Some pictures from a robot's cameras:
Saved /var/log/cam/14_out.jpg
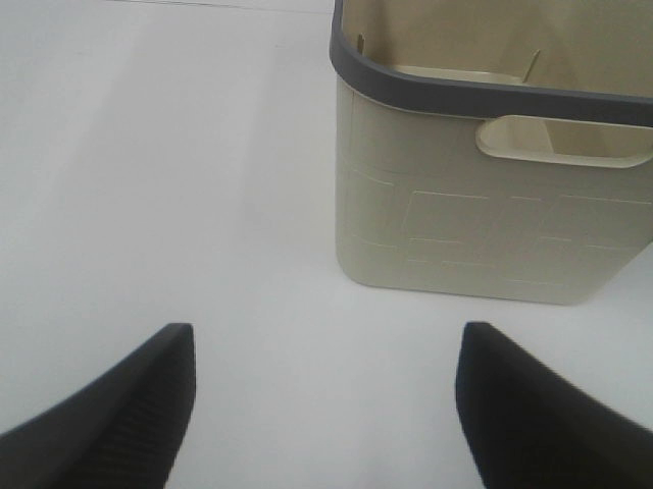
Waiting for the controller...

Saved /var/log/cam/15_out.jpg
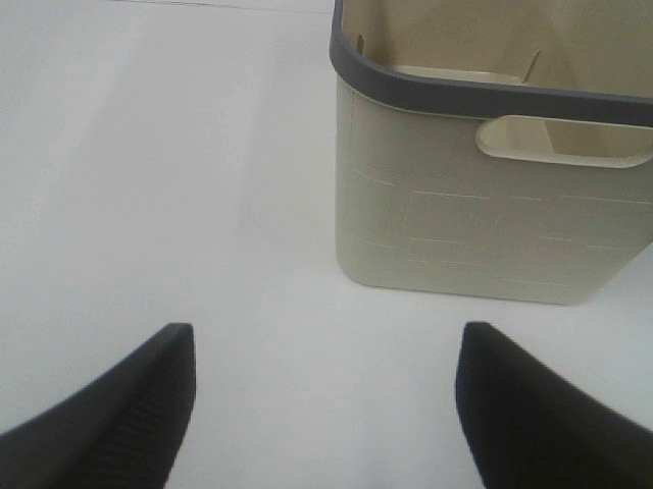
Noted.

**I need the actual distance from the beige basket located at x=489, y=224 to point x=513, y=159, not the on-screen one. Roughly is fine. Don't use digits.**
Sixty-two millimetres.

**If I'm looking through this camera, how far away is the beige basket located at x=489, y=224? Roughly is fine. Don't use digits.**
Three hundred twenty-six millimetres.

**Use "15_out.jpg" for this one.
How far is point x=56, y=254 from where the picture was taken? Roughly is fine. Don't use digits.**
Four hundred eighteen millimetres.

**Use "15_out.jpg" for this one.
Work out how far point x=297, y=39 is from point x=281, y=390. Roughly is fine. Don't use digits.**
Four hundred forty-five millimetres.

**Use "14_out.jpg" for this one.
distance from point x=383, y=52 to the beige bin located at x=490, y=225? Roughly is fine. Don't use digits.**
Three hundred forty-four millimetres.

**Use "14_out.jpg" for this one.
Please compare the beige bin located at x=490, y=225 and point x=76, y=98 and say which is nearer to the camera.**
The beige bin located at x=490, y=225.

